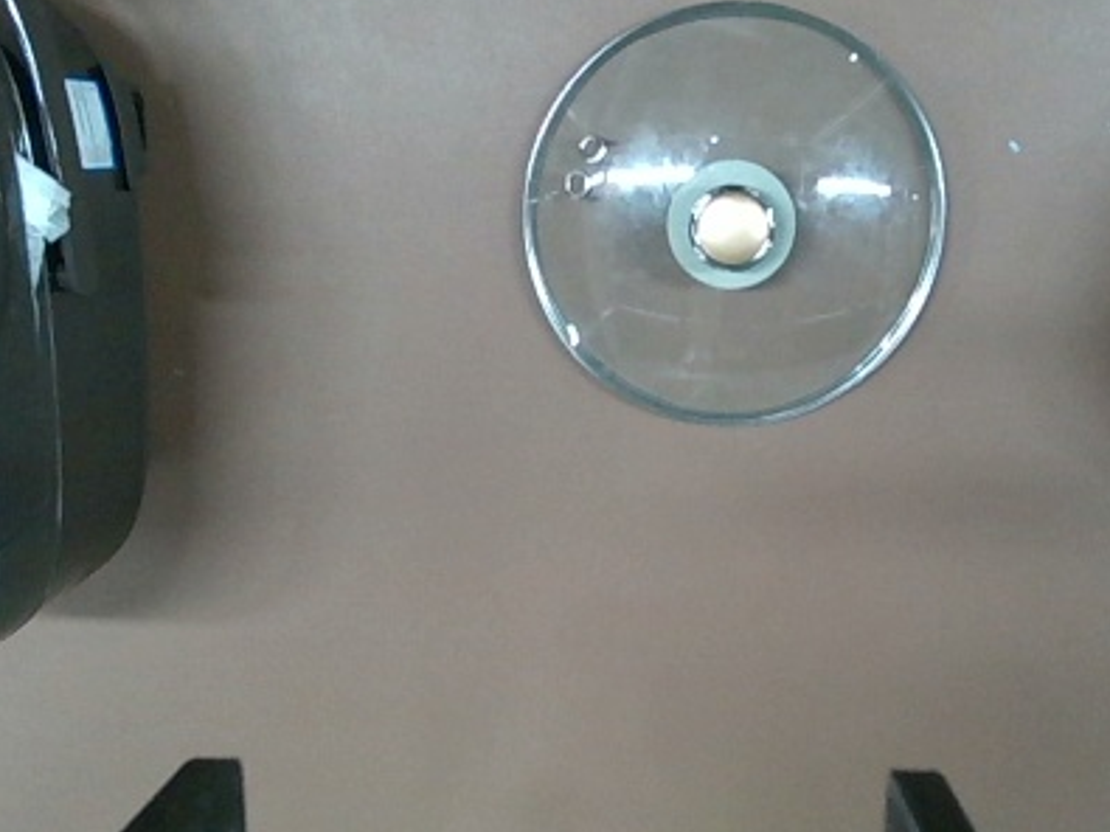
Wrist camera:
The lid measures 241mm across.
